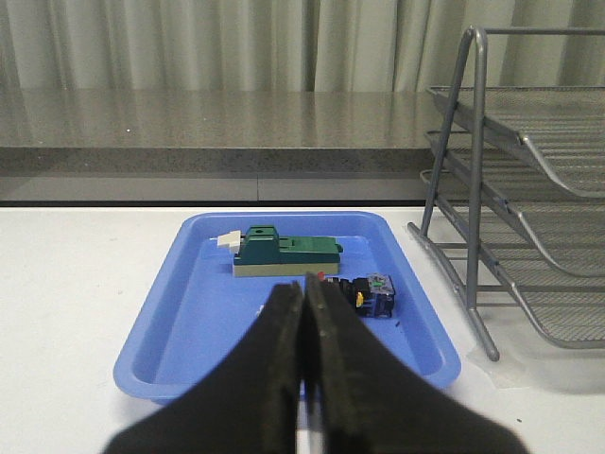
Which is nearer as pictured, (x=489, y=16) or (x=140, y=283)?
(x=140, y=283)

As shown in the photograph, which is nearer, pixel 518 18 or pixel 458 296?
pixel 458 296

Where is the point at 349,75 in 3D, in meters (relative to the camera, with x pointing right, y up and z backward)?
(0.122, 0.346, -1.229)

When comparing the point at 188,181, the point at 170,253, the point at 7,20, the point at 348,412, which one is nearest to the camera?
the point at 348,412

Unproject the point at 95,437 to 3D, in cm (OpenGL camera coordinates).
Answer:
(-14.7, -16.4, -33.1)

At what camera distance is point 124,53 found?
118.3cm

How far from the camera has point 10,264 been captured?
562 millimetres

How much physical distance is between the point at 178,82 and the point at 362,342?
49.09 inches

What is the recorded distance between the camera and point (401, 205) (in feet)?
2.451

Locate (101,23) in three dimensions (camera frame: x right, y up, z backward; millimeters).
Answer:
(-509, 462, -1181)

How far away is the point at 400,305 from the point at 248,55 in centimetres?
89.6

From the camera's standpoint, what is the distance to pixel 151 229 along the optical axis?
65.6 cm

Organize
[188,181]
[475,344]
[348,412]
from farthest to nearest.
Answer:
1. [188,181]
2. [475,344]
3. [348,412]

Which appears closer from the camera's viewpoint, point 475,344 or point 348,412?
point 348,412

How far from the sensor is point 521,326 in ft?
1.480

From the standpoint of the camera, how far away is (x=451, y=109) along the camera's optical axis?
507 mm

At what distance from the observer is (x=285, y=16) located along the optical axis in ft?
3.801

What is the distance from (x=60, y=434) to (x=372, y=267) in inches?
13.82

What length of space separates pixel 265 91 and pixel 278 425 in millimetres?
1208

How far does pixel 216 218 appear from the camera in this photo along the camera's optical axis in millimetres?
618

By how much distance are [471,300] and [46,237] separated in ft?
1.765

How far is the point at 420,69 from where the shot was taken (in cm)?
121.6

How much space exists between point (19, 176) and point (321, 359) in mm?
768
